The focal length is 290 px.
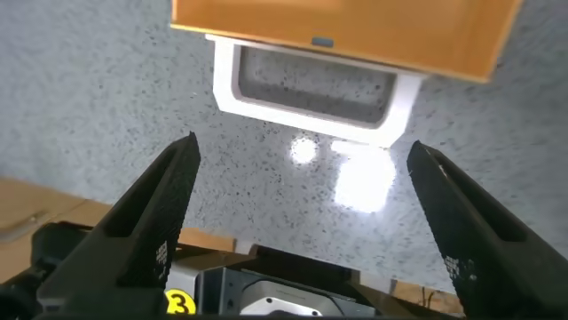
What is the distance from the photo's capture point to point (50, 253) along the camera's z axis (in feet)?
1.328

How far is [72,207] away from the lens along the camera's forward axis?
88.3 centimetres

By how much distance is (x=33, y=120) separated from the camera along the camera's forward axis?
12.90 inches

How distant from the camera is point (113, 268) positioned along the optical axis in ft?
0.215

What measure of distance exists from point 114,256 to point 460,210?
0.097 m

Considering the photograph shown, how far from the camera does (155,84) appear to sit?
0.274 m

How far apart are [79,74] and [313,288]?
364mm

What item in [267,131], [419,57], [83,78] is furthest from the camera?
[83,78]

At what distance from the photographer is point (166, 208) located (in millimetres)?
90

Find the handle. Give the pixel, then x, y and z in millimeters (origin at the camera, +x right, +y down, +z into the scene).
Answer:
(306, 89), at (21, -62, 243)

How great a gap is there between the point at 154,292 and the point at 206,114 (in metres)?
0.228

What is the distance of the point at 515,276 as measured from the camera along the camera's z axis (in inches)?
2.61

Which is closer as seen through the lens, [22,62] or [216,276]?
[22,62]

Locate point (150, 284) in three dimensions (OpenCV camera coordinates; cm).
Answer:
(-3.6, 3.3, 7.8)

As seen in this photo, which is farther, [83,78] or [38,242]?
[38,242]

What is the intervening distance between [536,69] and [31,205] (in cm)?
115.1

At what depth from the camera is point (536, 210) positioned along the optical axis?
0.230 m

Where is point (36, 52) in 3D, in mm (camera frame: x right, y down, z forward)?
(-254, -114, 295)
